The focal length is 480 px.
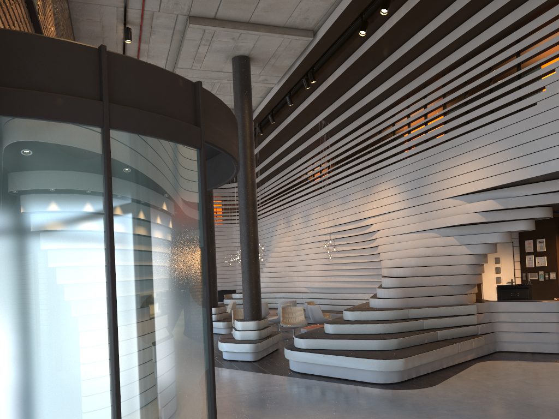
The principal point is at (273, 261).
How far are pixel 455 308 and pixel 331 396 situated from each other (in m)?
3.38

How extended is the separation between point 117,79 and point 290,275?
1454cm

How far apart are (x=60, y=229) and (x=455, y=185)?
26.2 feet

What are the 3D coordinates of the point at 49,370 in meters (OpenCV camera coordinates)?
(-0.99, 0.48, 2.12)

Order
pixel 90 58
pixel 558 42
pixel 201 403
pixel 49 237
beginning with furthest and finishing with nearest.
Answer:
pixel 558 42, pixel 201 403, pixel 90 58, pixel 49 237

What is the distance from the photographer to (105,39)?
29.5 feet

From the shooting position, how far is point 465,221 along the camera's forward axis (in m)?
8.49

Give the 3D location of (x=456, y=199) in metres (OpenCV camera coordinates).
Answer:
(3.35, -1.13, 8.86)

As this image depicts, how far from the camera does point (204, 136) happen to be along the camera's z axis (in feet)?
9.36

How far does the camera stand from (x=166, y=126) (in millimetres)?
2542

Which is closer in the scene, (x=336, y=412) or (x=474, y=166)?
(x=336, y=412)

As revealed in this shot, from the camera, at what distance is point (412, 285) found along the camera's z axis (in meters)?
8.73

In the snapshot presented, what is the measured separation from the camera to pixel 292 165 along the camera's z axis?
16.9 metres

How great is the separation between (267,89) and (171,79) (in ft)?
32.2

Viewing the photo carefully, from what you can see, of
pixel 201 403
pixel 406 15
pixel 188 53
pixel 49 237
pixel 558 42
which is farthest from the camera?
pixel 188 53

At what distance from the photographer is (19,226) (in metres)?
2.09

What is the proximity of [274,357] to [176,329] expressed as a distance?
6.99 metres

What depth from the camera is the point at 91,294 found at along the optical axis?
88.0 inches

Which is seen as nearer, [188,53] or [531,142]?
[531,142]

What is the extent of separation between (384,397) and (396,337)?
1584 mm

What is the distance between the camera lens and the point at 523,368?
7.34m

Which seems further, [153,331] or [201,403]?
[201,403]

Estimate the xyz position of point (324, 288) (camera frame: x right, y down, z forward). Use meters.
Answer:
(1.59, 0.86, 15.10)
